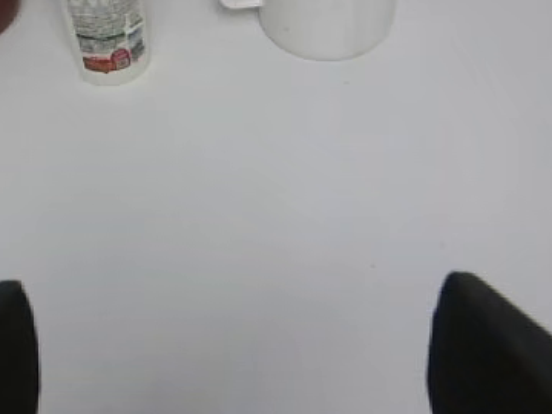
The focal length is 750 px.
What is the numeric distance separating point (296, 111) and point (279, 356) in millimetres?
156

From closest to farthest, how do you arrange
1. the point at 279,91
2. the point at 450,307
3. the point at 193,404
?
the point at 450,307, the point at 193,404, the point at 279,91

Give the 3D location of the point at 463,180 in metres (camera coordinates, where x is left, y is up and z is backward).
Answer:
(-0.103, 0.015, -0.420)

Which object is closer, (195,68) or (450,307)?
(450,307)

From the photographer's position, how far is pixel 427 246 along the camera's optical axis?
0.396 metres

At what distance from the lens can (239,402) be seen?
34.8 cm

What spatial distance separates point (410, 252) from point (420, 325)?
0.042 m

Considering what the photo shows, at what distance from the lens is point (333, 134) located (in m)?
0.438

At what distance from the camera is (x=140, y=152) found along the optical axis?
0.430 meters

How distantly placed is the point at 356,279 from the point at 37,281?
0.162 meters

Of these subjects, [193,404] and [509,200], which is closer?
[193,404]

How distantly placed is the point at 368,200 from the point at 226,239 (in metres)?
0.081

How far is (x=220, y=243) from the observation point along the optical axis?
39.6 cm

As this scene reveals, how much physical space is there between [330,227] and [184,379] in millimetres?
111

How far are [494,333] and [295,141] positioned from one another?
0.342 metres

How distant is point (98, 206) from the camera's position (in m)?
0.408

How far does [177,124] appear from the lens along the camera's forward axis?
442mm

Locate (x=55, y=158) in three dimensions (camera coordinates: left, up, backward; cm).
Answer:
(12.6, 2.8, -42.7)

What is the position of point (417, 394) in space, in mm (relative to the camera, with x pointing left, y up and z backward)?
(-64, -85, -350)

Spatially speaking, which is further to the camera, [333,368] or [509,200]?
[509,200]

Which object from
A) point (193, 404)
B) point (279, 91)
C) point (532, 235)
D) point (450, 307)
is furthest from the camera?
point (279, 91)

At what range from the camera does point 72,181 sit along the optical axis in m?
0.418

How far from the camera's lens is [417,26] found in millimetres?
490
